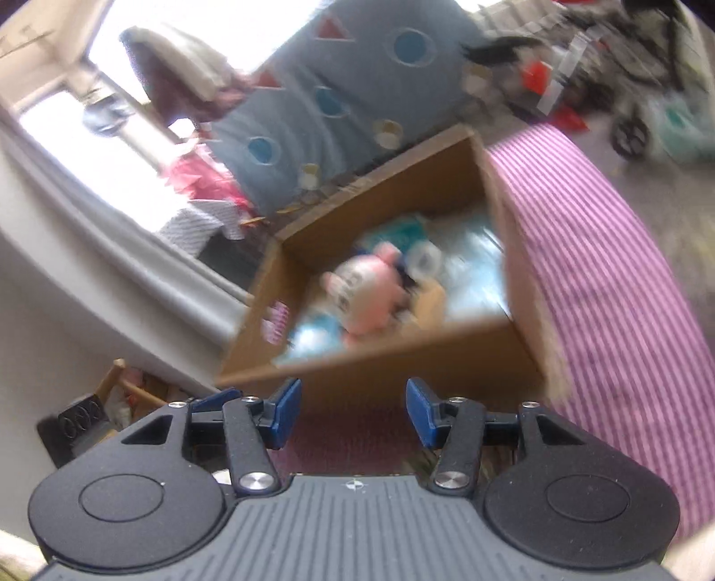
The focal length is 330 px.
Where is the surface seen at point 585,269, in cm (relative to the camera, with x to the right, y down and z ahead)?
(22.7, -3.6, 27.4)

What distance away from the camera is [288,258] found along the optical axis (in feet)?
1.856

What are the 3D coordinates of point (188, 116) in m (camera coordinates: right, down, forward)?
(-0.746, -0.836, 1.175)

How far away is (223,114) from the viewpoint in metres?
1.214

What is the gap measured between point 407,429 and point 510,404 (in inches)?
4.68

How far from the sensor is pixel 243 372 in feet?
1.441

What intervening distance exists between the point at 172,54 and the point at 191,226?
839 mm

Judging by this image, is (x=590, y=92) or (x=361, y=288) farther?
(x=590, y=92)

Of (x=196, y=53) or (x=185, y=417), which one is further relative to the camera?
(x=196, y=53)

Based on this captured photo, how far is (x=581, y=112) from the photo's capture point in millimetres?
1018

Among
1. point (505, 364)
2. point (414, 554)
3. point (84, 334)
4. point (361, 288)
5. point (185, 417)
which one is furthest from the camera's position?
point (84, 334)

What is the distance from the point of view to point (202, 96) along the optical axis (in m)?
1.080

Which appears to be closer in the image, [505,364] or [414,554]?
[414,554]

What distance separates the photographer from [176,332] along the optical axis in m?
1.231

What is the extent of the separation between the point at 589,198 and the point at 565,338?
0.609 feet

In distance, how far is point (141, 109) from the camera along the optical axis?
169.7 cm

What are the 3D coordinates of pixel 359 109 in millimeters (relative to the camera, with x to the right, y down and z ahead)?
(13, -1019, 1528)

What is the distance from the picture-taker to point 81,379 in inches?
46.58

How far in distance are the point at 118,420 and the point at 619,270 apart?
66.12 inches

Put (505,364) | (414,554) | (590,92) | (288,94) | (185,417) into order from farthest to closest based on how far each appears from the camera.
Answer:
(288,94), (590,92), (505,364), (185,417), (414,554)

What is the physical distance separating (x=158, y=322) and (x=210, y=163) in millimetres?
1271

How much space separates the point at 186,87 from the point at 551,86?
1.367 m

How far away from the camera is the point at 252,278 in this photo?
67.41 inches
